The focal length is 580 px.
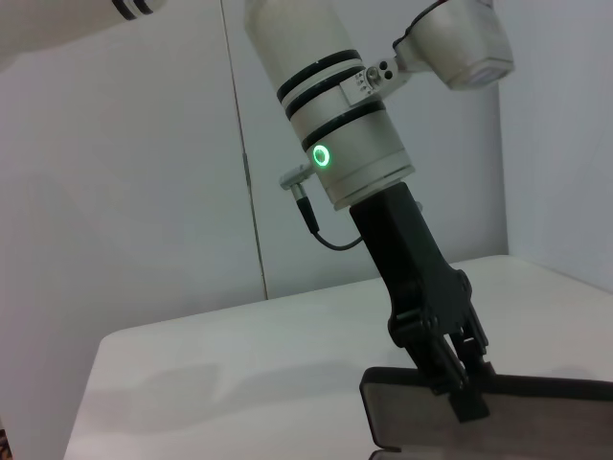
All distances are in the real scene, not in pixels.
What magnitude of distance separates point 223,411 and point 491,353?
0.28 m

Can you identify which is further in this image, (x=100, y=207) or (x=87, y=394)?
(x=100, y=207)

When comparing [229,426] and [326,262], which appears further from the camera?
[326,262]

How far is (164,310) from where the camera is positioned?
816mm

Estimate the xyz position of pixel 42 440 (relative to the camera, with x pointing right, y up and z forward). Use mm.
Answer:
(-377, -291, 817)

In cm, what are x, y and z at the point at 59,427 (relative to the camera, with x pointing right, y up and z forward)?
(-35.3, -27.4, 81.8)

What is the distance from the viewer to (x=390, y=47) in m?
0.80

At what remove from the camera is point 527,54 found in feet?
2.48

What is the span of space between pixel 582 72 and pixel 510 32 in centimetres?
14.8

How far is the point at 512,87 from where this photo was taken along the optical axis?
0.80 metres

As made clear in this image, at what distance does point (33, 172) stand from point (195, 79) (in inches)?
9.27

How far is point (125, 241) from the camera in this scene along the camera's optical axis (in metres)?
0.78

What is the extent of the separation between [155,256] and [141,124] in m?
0.18

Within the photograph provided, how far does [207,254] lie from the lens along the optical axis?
813 millimetres

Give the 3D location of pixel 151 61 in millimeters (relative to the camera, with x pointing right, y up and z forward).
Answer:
(-203, 214, 737)

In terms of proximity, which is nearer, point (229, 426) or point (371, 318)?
point (229, 426)

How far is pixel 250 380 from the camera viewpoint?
604 mm

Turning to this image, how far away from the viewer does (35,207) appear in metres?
0.75

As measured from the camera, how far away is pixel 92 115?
73.6 centimetres

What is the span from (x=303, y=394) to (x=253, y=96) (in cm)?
40.5

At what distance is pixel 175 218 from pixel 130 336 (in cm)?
16.6
